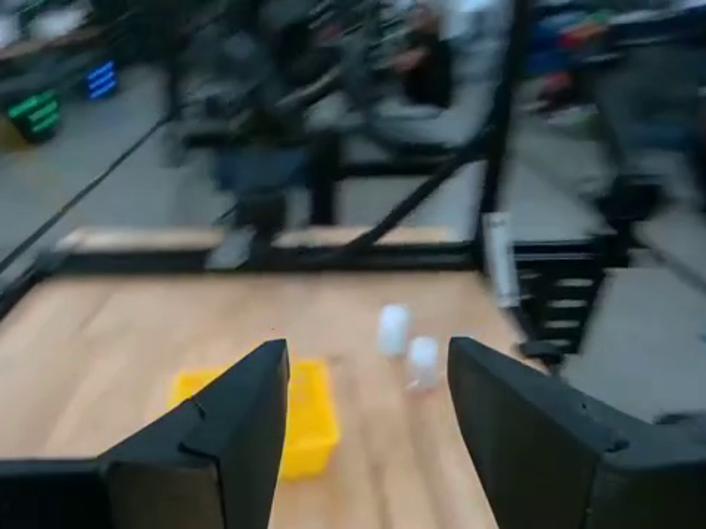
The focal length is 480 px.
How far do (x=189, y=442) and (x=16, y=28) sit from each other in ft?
17.55

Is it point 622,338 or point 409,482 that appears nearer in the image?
point 409,482

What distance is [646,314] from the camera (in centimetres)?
229.3

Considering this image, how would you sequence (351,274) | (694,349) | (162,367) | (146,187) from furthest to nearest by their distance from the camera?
(146,187) > (694,349) > (351,274) > (162,367)

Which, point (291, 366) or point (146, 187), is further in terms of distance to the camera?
point (146, 187)

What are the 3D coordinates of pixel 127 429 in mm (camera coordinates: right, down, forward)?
(-240, 176, 490)

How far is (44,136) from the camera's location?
436.2 centimetres

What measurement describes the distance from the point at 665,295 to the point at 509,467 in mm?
2829

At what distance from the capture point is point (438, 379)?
1.951 ft

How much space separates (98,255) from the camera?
31.11 inches

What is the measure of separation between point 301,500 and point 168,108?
0.97 m

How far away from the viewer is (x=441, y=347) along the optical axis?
651 mm

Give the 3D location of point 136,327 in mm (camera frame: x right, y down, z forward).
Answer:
(-301, 88, 643)

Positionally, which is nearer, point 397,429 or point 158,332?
point 397,429

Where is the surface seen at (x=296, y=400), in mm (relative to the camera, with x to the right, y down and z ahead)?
(-62, 149, 519)

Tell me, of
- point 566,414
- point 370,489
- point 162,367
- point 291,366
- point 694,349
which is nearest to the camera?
point 566,414

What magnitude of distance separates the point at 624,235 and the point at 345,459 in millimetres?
605

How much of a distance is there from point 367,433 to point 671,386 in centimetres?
180.3

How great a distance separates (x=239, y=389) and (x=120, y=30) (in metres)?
6.01

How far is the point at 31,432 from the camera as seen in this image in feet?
1.56

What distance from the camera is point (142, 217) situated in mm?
2925

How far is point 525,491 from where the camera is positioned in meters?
0.08

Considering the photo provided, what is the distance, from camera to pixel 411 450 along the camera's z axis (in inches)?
19.51
